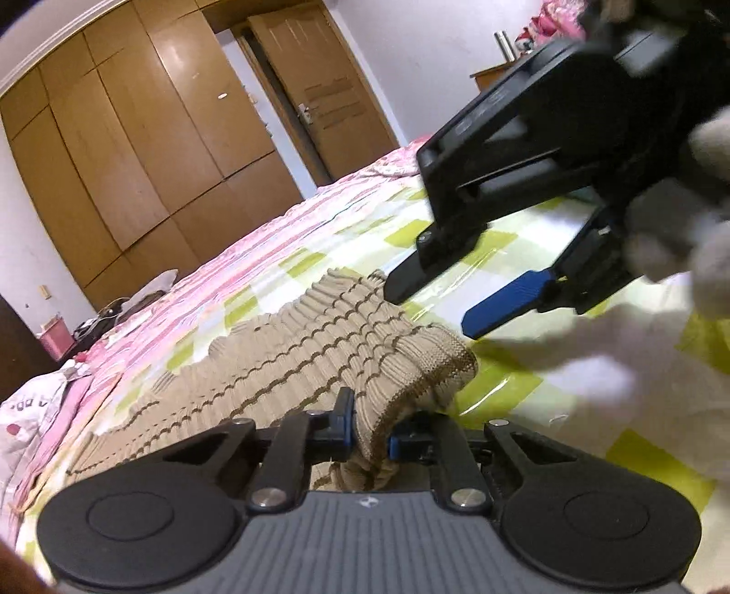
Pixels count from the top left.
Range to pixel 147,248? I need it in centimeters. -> 187.4
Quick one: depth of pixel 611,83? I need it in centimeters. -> 6.1
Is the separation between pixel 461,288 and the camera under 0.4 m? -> Yep
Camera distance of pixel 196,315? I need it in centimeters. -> 63.9
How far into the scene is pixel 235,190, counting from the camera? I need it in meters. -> 2.041
